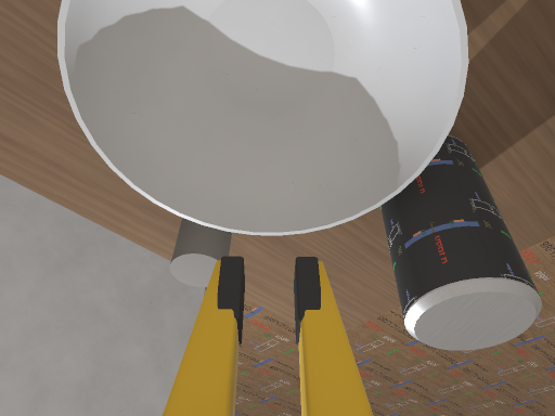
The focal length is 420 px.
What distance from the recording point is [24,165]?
308 mm

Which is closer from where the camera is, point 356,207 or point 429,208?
point 429,208

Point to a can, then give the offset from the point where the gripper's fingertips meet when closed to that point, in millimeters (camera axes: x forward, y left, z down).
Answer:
(456, 258), offset (85, -89, 7)

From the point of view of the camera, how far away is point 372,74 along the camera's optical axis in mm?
239

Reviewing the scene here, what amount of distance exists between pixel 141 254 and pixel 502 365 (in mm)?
1982

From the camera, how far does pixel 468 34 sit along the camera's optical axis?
0.232 metres

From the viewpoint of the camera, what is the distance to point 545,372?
2.088m

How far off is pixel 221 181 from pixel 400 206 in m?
0.114

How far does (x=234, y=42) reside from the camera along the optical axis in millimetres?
235

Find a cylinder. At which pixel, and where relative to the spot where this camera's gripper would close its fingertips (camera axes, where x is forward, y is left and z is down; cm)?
[197,252], offset (18.5, 5.5, 1.5)

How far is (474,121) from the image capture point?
272mm

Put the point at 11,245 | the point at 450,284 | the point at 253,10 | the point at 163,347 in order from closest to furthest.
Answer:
the point at 450,284 < the point at 253,10 < the point at 11,245 < the point at 163,347

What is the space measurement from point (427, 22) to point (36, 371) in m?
0.587

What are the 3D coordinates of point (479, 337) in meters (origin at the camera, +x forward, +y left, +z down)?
(0.224, -0.107, 0.068)

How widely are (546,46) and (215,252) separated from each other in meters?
0.243

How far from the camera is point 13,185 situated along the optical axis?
64.5 centimetres

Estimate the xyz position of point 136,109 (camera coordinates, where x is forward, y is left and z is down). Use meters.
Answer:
(0.243, 0.081, -0.056)

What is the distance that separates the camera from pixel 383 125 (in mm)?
249

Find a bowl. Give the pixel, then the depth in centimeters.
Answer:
(265, 102), 26.1 centimeters

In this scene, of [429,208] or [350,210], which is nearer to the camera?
[429,208]
